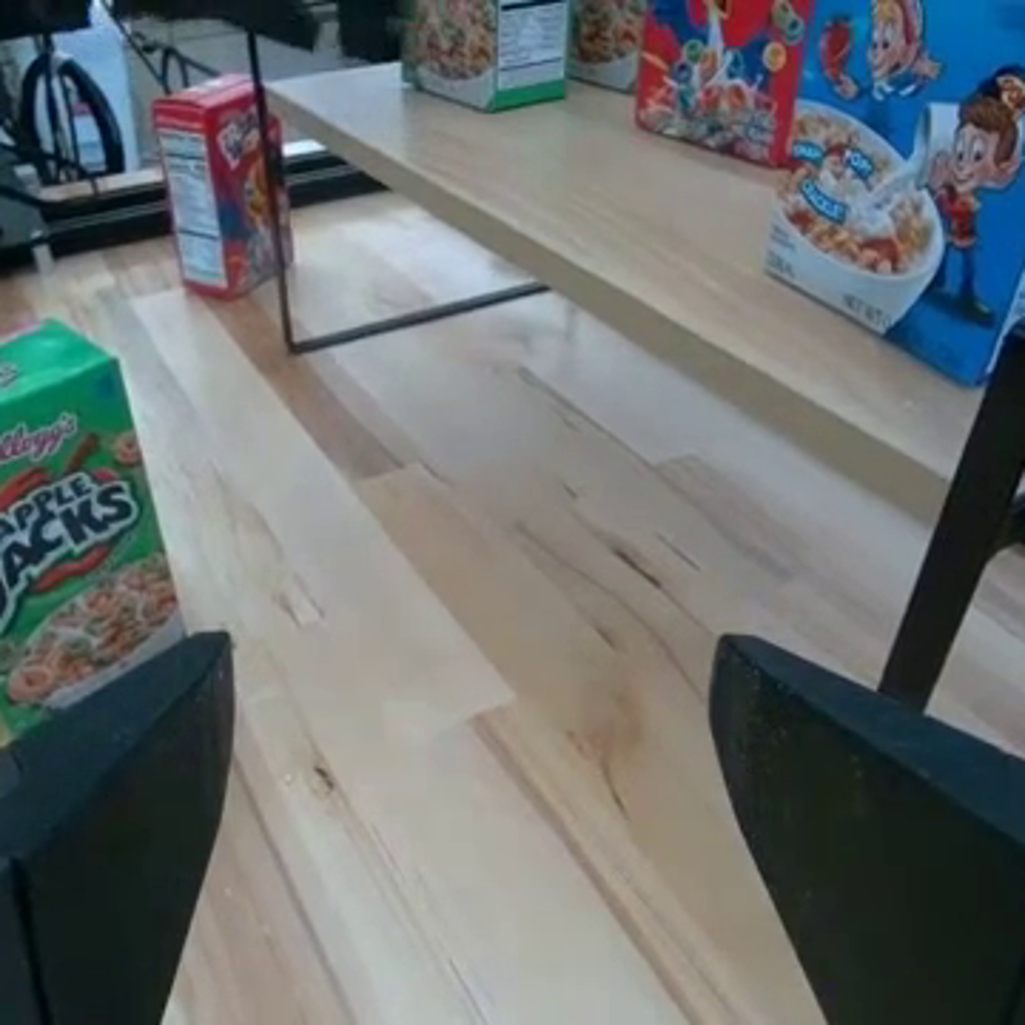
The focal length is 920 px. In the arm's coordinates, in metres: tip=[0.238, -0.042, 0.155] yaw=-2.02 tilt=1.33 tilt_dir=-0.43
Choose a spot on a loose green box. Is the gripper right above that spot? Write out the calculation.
Loose green box: pixel (35, 519)
Spot straight below the gripper: below the picture
Gap right in the picture ≈ -0.129 m
Gap up in the picture ≈ 0.157 m
Picture right, in the arm's axes = (cos(yaw), sin(yaw)) = (cos(-2.02), sin(-2.02)) = (-0.434, -0.901)
Picture up, in the arm's axes = (-sin(yaw), cos(yaw)) = (0.901, -0.434)
Move = gap right × picture right + gap up × picture up = -0.129 × (-0.434, -0.901) + 0.157 × (0.901, -0.434) = (0.197, 0.048) m
New position = tip + move = (0.238, -0.042) + (0.197, 0.048) = (0.435, 0.006) m
Length of the move = √(0.197² + 0.048²) = 0.203 m
Lined up (within 0.02 m)? 0.203 ≥ 0.02, so no
